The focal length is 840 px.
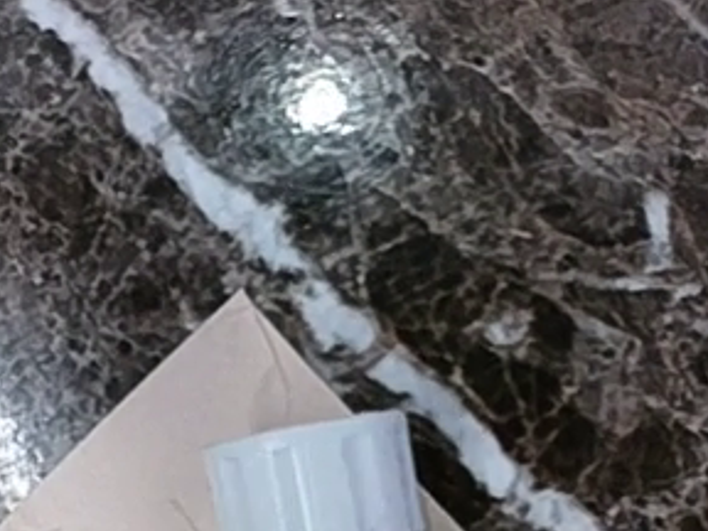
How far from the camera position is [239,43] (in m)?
0.120

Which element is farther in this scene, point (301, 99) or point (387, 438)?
point (301, 99)

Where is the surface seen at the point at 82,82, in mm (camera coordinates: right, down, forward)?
(-41, -28, 121)

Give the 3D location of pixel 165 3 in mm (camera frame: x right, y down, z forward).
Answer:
(-29, -40, 123)

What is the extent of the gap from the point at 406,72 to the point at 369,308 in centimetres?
3.4

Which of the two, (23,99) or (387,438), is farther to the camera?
(23,99)

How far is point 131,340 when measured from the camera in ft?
0.369

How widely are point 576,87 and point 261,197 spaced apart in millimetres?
47

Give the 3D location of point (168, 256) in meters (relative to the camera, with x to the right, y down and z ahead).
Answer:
(-0.025, -0.001, 0.114)

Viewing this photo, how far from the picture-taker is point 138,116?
0.119m

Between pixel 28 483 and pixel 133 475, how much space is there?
17mm

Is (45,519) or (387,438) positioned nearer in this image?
(387,438)

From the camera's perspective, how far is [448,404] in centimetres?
10.8

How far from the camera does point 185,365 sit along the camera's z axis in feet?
0.361

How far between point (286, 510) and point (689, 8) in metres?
0.093

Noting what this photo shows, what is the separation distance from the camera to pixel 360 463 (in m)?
0.084

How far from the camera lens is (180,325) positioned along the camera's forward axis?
0.368 ft

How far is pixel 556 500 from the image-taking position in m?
0.104

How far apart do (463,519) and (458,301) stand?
0.094 feet

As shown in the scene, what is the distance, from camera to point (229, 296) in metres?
0.113
